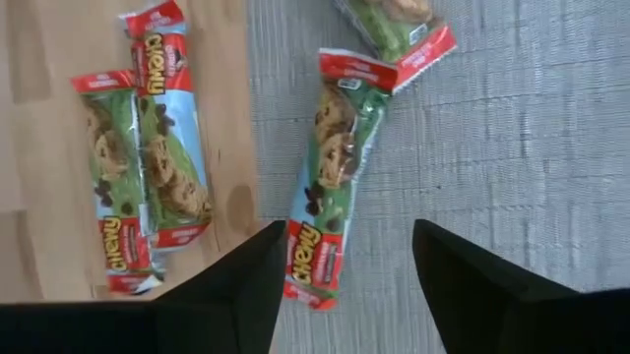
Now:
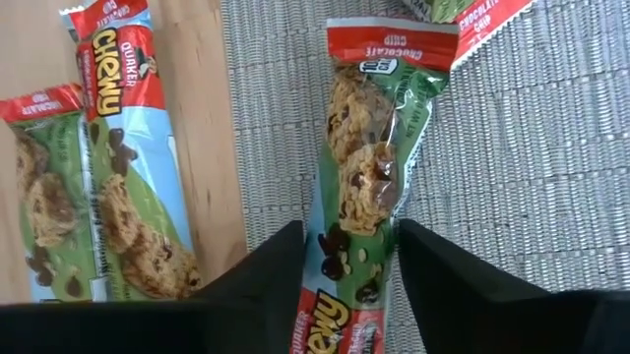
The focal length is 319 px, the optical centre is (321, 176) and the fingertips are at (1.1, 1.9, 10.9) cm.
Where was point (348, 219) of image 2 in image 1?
[323, 178]
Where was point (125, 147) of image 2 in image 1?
[166, 117]
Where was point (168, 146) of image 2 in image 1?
[193, 117]
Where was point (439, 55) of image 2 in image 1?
[387, 81]
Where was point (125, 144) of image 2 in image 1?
[167, 115]
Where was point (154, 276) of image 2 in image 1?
[182, 203]
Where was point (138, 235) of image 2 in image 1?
[172, 175]
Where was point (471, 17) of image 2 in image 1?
[410, 58]
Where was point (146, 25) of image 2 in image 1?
[182, 33]
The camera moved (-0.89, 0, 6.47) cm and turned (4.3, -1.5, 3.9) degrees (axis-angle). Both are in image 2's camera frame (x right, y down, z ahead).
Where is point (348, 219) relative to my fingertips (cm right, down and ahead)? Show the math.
Same point in image 1: (323, 178)
Lens distortion: small
Corrected for the turn = (323, 178) rotated by (-4.3, 1.5, -3.9) degrees = (332, 202)
Disparity in y = 202 - 219 = -17 px
Pixels from centre = 202 - 176 = 26 px
Depth = (focal length × move down - pixels from centre × move ahead) / disparity = (319 × 0 - 26 × 6.47) / (-17) = (0 - 168.22) / (-17) = -168.22 / (-17) = 9.9 cm
Right of the camera = (x - centre x) × depth / focal length = (348 - 321) × 9.9 / 319 = 0.8 cm
Down from the camera = (y - centre y) × depth / focal length = (219 - 176) × 9.9 / 319 = 1.3 cm
From the fingertips = (right, down, depth) - fingertips = (0.8, 1.3, 9.9) - (1.1, 1.9, 10.9) = (-0.3, -0.6, -1.0) cm
If I closed now, would that point be between the fingertips? yes
